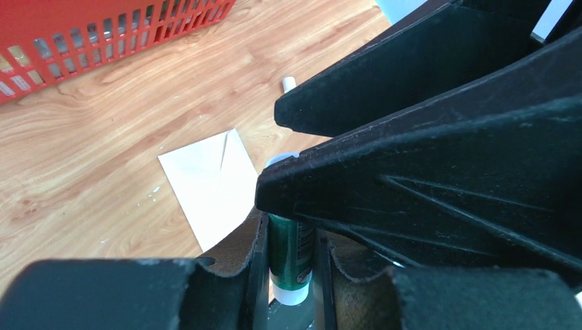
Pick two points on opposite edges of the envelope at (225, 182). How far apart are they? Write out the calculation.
Real span ≈ 11.1 cm
Opposite edges: (180, 204), (254, 169)
Apparent span = √((254 − 180)² + (204 − 169)²) = 82 px
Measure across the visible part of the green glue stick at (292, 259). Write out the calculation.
Real span ≈ 1.1 cm
Opposite edges: (268, 259), (311, 259)
Apparent span = 311 − 268 = 43 px
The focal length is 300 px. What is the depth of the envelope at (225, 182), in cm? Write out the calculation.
Depth = focal length × real span ÷ apparent span = 300 × 11.1 ÷ 82 = 40.6 cm
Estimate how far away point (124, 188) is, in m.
0.353
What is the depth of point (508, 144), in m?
0.055
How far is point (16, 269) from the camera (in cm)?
29.6
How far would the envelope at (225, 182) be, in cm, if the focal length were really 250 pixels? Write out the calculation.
Depth = focal length × real span ÷ apparent span = 250 × 11.1 ÷ 82 = 33.8 cm
